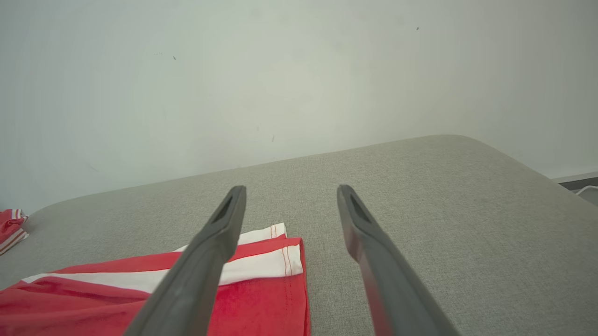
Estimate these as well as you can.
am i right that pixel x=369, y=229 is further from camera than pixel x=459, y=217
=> no
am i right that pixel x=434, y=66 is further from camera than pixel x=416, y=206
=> yes
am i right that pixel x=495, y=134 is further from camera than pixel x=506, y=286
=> yes
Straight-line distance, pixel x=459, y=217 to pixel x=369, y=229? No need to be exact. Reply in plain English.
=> Pixel x=459, y=217 and pixel x=369, y=229 are 246 mm apart.
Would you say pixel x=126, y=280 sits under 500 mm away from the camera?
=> yes
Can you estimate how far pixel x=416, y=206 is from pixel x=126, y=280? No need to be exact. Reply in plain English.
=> As the crow flies, pixel x=126, y=280 to pixel x=416, y=206 is 339 mm.
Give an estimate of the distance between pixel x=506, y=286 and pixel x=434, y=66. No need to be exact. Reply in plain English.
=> The estimated distance from pixel x=434, y=66 to pixel x=506, y=286 is 507 mm.
